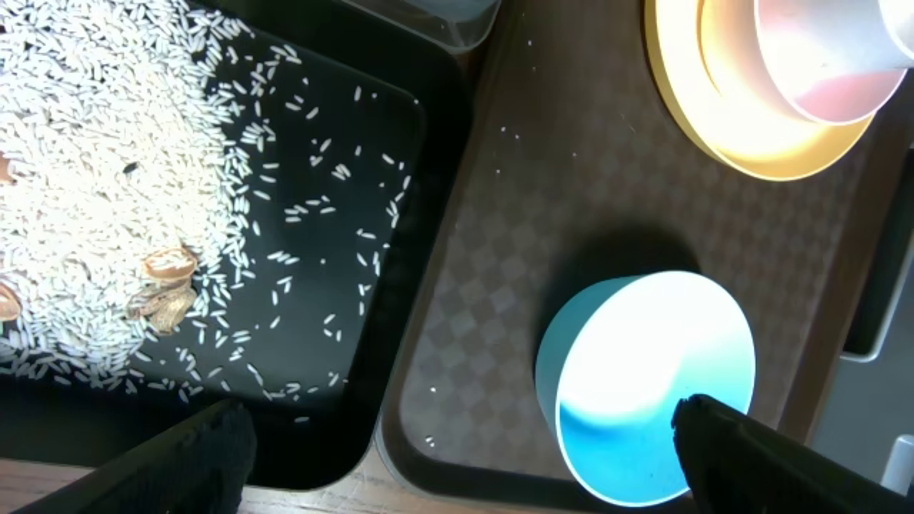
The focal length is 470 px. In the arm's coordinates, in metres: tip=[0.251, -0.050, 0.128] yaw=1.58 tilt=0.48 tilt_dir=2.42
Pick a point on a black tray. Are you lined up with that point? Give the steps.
Black tray: at (74, 426)
Where the gripper would land: (364, 299)
Error right in the picture ≈ -0.117 m
Error up in the picture ≈ -0.044 m
Picture right, in the arm's axes = (cos(yaw), sin(yaw)) = (cos(1.58), sin(1.58)) = (-0.009, 1.000)
Picture up, in the arm's axes = (-sin(yaw), cos(yaw)) = (-1.000, -0.009)
Move = error right * picture right + error up * picture up = -0.117 * (-0.009, 1.000) + (-0.044) * (-1.000, -0.009) = (0.045, -0.117) m
Target = tip + move = (0.251, -0.050) + (0.045, -0.117) = (0.296, -0.167) m
Length of the move = sqrt(0.045^2 + (-0.117)^2) = 0.125 m
Lined up (within 0.02 m)? 0.125 >= 0.02, so no
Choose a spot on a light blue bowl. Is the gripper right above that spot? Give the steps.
Light blue bowl: at (646, 347)
Where the gripper would land: (364, 299)
Error right in the picture ≈ 0.162 m
Error up in the picture ≈ -0.035 m
Picture right, in the arm's axes = (cos(yaw), sin(yaw)) = (cos(1.58), sin(1.58)) = (-0.009, 1.000)
Picture up, in the arm's axes = (-sin(yaw), cos(yaw)) = (-1.000, -0.009)
Move = error right * picture right + error up * picture up = 0.162 * (-0.009, 1.000) + (-0.035) * (-1.000, -0.009) = (0.034, 0.162) m
Target = tip + move = (0.251, -0.050) + (0.034, 0.162) = (0.285, 0.112) m
Length of the move = sqrt(0.034^2 + 0.162^2) = 0.166 m
Lined up (within 0.02 m)? 0.166 >= 0.02, so no
